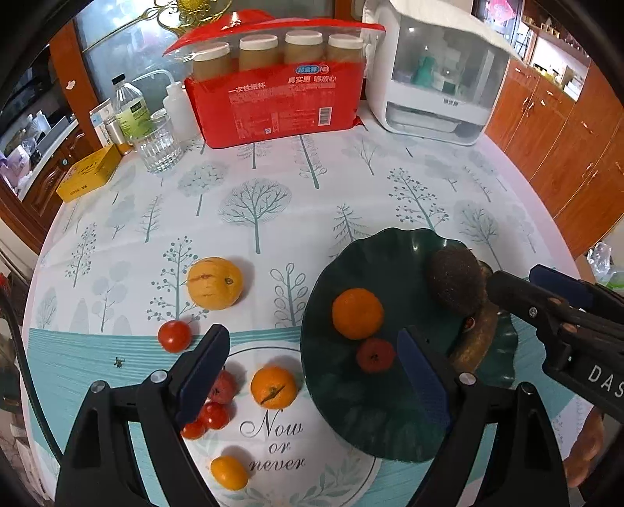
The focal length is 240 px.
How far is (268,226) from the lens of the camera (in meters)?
0.287

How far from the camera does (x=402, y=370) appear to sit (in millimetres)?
199

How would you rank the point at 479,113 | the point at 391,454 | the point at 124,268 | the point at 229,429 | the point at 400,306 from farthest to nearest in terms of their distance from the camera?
1. the point at 479,113
2. the point at 124,268
3. the point at 400,306
4. the point at 229,429
5. the point at 391,454

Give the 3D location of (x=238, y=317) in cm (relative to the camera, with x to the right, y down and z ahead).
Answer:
(-7.4, 5.4, 23.3)

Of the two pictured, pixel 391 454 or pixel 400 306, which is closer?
pixel 391 454

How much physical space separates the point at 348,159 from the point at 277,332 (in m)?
0.281

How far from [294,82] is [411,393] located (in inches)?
16.68

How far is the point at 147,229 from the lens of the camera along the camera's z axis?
0.287 metres

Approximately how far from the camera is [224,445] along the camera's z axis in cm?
16.9

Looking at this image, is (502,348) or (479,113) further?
(479,113)

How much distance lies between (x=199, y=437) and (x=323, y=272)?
203 millimetres

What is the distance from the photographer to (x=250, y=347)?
219mm

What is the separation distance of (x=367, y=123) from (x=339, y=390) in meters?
0.464

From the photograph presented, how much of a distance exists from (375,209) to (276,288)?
0.165m

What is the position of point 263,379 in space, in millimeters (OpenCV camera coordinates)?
(-38, 94, 177)

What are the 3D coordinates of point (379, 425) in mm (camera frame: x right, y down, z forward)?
(60, 141, 169)

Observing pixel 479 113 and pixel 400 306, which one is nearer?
pixel 400 306

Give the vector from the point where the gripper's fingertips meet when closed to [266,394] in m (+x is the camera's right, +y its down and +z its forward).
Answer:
(-0.035, 0.069, 0.038)

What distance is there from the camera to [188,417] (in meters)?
0.063

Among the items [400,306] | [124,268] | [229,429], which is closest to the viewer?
[229,429]

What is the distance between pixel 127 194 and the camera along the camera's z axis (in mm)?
329

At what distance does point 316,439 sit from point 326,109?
45.3cm

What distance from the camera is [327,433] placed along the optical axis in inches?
7.05

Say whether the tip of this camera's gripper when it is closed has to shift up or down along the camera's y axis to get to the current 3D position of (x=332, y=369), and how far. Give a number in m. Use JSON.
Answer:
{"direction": "down", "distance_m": 0.057}

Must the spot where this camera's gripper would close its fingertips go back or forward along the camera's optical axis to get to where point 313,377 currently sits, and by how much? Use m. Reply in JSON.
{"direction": "forward", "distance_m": 0.053}

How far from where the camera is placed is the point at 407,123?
1.266 feet

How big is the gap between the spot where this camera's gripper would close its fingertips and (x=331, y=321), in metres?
0.088
